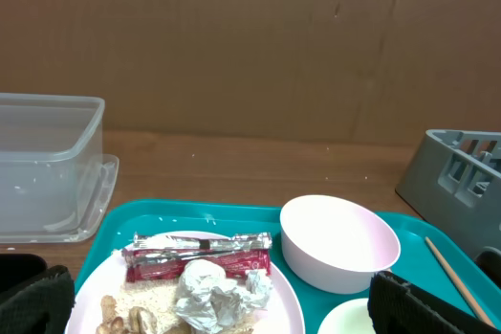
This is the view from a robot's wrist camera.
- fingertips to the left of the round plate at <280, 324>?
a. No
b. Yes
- b. Yes
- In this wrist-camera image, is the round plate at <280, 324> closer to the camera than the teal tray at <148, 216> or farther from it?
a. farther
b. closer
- b. closer
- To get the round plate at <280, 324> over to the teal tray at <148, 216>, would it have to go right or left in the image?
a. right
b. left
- b. left
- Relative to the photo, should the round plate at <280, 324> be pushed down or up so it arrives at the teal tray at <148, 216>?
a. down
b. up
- b. up
